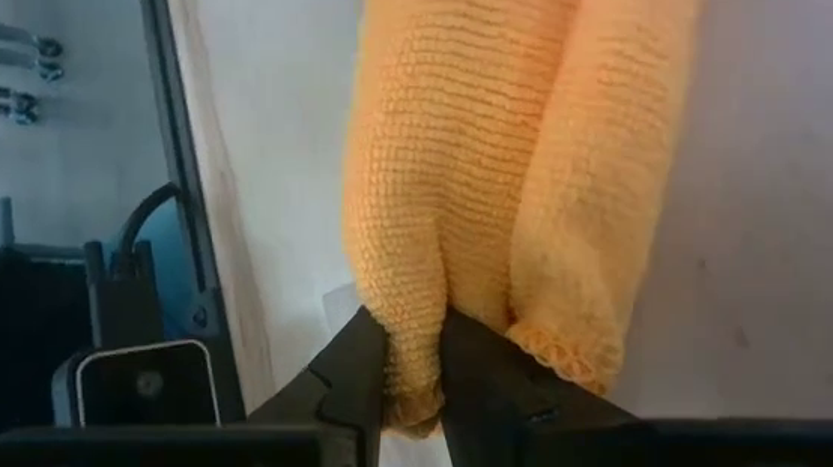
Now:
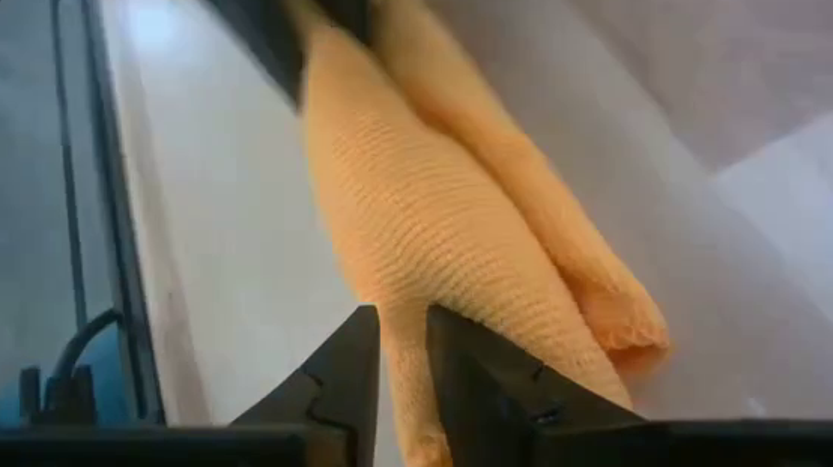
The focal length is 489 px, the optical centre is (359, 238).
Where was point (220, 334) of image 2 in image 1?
[268, 216]
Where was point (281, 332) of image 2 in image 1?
[328, 221]
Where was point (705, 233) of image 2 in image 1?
out of view
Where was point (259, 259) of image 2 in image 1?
[305, 137]
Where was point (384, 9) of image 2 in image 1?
out of view
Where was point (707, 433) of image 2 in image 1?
on the gripper
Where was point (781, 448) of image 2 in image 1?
on the gripper
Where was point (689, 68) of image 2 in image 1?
out of view
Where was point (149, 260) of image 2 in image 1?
[200, 133]
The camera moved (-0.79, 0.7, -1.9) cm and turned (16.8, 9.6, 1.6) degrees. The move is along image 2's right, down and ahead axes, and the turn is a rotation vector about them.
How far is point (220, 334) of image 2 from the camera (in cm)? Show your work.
Same point in image 1: (268, 216)
Lens distortion: small
Without the rotation = (268, 216) rotated by (-16.8, -9.6, -1.6) degrees = (176, 369)
Disparity in x = 176 - 220 = -44 px
Pixels from centre = 176 - 359 = -183 px
Depth = (focal length * move right - pixels from centre * move ahead) / disparity = (489 * (-0.79) - (-183) * (-1.9)) / (-44) = (-386.31 - 347.7) / (-44) = -734.01 / (-44) = 16.7 cm
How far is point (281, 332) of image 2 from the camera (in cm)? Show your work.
Same point in image 1: (328, 221)
Lens distortion: small
Without the rotation = (328, 221) rotated by (-16.8, -9.6, -1.6) degrees = (243, 371)
Disparity in y = 371 - 332 = 39 px
Pixels from centre = 371 - 238 = 133 px
Depth = (focal length * move down - pixels from centre * move ahead) / disparity = (489 * 0.7 - 133 * (-1.9)) / 39 = (342.3 - (-252.7)) / 39 = 595 / 39 = 15.3 cm
